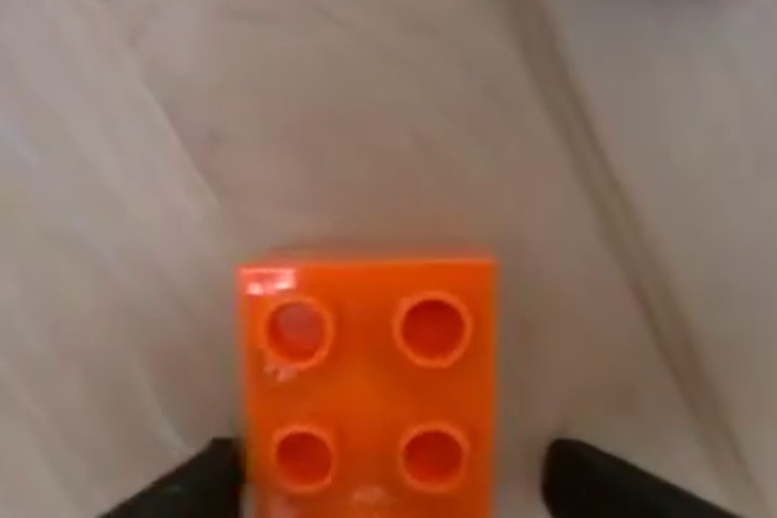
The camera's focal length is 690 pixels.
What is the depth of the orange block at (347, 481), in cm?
8.1
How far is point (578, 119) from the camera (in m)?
0.082
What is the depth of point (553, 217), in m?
0.085
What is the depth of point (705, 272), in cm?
8.5
